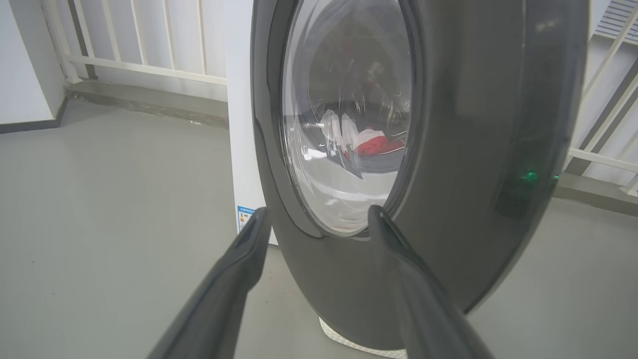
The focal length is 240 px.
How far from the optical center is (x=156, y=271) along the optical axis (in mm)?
613

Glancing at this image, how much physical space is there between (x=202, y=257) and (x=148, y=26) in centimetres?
136.1

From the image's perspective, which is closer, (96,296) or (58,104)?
(96,296)

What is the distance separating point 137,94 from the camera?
1.466m

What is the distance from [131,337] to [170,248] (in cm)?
25.1

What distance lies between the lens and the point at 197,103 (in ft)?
4.730

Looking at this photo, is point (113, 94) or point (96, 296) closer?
point (96, 296)

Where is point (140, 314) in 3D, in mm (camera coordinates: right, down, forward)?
(-395, 270, 518)

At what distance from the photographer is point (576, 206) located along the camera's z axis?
1.242 metres

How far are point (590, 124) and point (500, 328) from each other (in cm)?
140.2

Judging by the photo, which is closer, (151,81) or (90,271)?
(90,271)

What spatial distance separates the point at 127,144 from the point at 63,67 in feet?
2.958

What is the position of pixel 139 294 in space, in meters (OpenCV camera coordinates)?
(-0.425, 0.241, 0.555)

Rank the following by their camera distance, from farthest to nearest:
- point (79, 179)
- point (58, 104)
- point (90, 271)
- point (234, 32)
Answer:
point (58, 104) → point (79, 179) → point (90, 271) → point (234, 32)

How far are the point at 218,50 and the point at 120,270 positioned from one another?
114.3 cm

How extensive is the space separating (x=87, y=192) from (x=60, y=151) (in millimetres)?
442

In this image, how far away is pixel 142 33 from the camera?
1274 millimetres

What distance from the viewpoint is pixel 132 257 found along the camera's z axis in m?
0.639

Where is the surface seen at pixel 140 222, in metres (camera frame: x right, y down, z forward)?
(-0.566, 0.095, 0.749)

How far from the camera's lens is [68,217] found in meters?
0.725

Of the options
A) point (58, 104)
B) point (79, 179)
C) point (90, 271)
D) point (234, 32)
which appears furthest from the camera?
point (58, 104)

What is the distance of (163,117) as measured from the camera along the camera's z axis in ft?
4.887

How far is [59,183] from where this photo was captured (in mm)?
854
